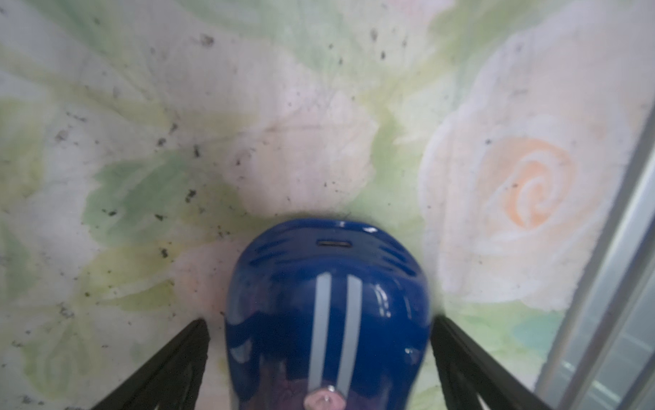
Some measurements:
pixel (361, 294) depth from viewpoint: 6 cm.
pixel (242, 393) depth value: 7 cm.
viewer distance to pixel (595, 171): 7 cm.
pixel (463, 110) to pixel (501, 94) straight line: 1 cm.
